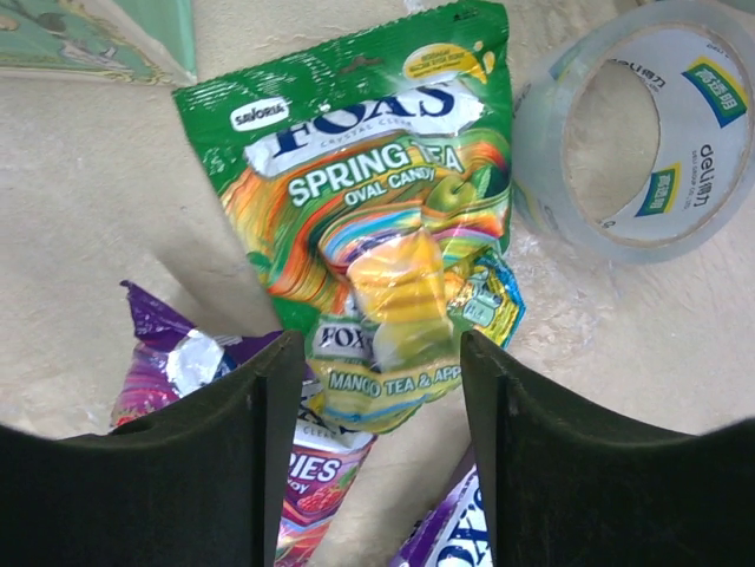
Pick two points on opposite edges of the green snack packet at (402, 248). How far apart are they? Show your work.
Actual span ≈ 14.4 cm
Opposite edges: (335, 41), (448, 390)
Span in the image = √((448 − 335)² + (390 − 41)²) = 367 px
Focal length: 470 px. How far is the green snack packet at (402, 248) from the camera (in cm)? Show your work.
Distance from the camera = focal length × actual span / span in the image = 470 × 14.4 / 367 = 18.4 cm
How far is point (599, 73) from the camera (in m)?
0.210
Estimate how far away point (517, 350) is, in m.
0.240
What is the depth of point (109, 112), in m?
0.182
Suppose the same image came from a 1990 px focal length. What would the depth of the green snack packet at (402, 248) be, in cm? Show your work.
Distance from the camera = focal length × actual span / span in the image = 1990 × 14.4 / 367 = 78.1 cm
